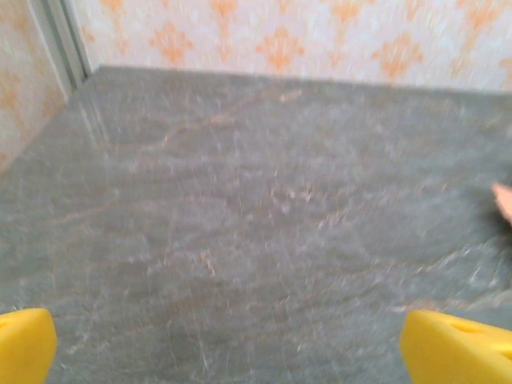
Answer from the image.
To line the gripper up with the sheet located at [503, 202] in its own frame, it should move 0.224 m right and 0.055 m down.
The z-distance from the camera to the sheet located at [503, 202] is 0.281 m.
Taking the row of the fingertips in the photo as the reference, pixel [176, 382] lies below it.
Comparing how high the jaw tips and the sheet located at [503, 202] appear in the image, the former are lower.
